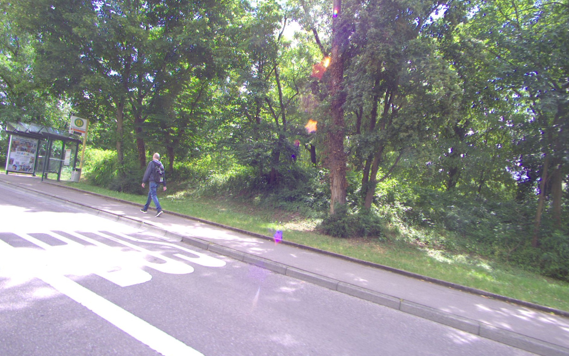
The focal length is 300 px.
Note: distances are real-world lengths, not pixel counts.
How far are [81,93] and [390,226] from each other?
58.0 ft

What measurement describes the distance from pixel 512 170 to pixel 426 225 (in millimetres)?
8387

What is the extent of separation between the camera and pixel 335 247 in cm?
762

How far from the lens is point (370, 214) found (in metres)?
10.8

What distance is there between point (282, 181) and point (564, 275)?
11600mm

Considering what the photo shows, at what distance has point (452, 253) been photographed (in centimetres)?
979

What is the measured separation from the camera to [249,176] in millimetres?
18077

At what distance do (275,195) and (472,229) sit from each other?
28.3 feet

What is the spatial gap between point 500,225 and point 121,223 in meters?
12.4

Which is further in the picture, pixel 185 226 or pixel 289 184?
pixel 289 184

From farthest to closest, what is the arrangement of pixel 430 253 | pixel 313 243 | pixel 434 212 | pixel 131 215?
pixel 434 212, pixel 430 253, pixel 131 215, pixel 313 243

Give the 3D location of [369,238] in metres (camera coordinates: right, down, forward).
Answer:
(2.85, 1.96, 10.09)

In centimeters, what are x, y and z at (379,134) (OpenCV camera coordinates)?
(275, -120, 879)

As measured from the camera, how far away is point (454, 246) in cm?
1018

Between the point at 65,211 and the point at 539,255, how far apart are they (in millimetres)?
14258

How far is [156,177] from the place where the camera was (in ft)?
30.2

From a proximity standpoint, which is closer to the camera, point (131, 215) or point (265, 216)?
point (131, 215)

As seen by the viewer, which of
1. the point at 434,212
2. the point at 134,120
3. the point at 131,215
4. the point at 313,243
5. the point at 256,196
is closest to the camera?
the point at 313,243

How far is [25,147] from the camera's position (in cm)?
1773

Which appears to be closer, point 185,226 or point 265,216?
point 185,226

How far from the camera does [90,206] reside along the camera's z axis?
30.3ft

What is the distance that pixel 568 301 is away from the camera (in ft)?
18.6

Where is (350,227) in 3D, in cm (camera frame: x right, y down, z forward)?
(215, 157, 980)
